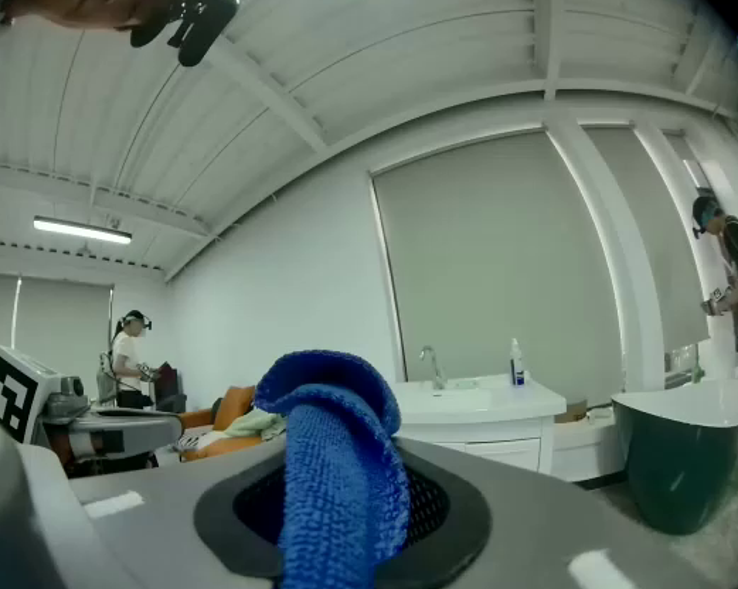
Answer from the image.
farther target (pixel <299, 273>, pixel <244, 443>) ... Pixel <299, 273>.
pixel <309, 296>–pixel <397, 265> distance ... 2.4 feet.
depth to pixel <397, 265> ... 5.3 feet.
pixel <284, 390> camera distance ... 0.3 feet.
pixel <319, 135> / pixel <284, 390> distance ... 6.6 feet.
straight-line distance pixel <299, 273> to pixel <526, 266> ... 5.6 feet.
